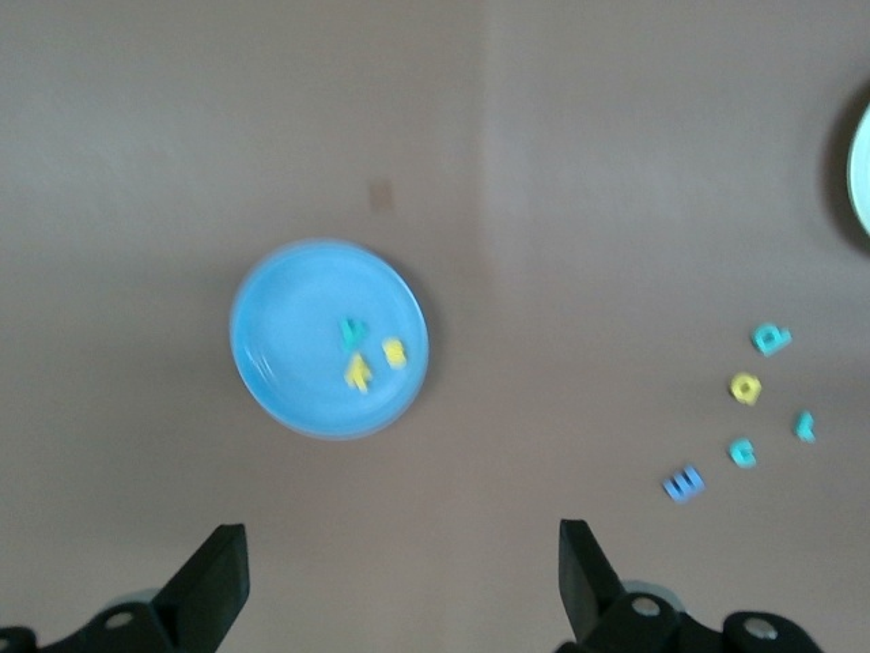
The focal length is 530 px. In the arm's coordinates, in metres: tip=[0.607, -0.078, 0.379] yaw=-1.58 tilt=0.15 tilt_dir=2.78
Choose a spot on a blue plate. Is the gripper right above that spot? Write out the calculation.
Blue plate: at (321, 305)
Where the gripper would land: (448, 307)
Gap right in the image ≈ -0.130 m
Gap up in the image ≈ 0.005 m
Image right, in the arm's axes = (cos(yaw), sin(yaw)) = (cos(-1.58), sin(-1.58)) = (-0.009, -1.000)
Image up, in the arm's axes = (-sin(yaw), cos(yaw)) = (1.000, -0.009)
Move = gap right × image right + gap up × image up = -0.130 × (-0.009, -1.000) + 0.005 × (1.000, -0.009) = (0.006, 0.130) m
New position = tip + move = (0.607, -0.078) + (0.006, 0.130) = (0.613, 0.052) m
Distance to move = √(0.006² + 0.130²) = 0.130 m
Lined up (within 0.02 m)? 0.130 ≥ 0.02, so no
